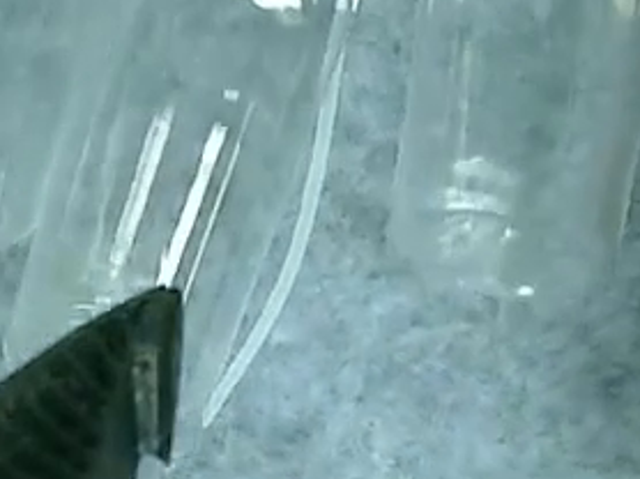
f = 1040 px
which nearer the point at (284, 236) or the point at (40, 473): point at (40, 473)
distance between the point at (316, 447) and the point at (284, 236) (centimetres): 5.0
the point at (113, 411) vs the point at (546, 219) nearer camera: point at (113, 411)
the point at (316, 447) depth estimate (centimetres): 23.3
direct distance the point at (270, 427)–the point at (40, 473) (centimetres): 13.4
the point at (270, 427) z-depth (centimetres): 23.1
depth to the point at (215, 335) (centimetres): 22.2
